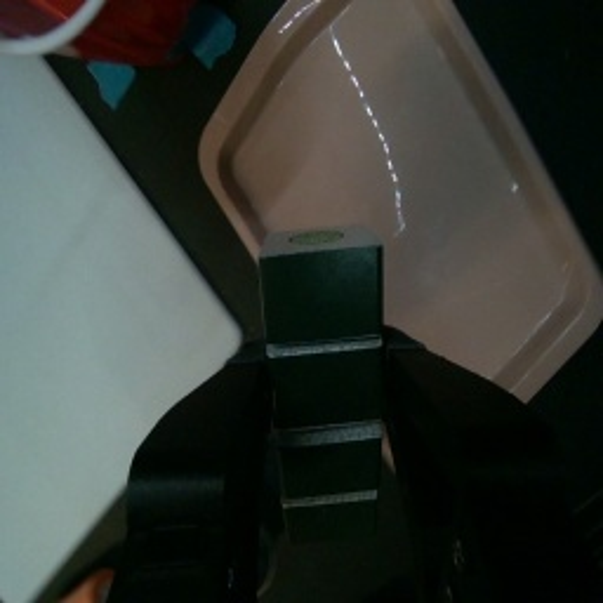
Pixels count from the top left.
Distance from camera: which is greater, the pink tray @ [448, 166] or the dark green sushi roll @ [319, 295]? The pink tray.
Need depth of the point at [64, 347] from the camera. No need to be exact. 26 cm.
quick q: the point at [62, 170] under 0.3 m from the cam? Yes.
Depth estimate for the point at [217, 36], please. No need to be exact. 21 cm.
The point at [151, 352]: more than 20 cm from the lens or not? Yes.
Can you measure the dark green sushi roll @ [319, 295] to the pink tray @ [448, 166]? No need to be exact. 15 cm.
